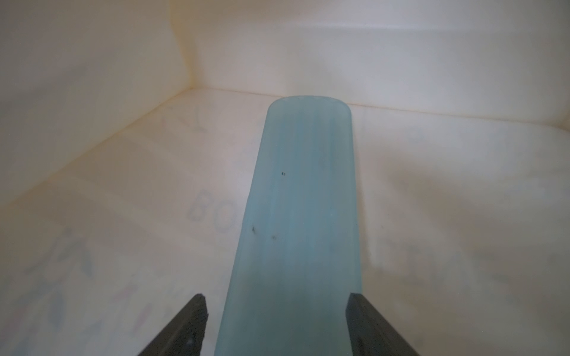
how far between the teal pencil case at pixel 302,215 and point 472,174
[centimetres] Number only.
14.2
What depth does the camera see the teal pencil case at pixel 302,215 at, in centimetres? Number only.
15.9
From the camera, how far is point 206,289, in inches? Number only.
6.1
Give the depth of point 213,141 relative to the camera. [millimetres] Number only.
201
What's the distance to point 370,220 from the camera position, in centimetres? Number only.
15.7
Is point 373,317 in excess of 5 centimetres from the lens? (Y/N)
Y
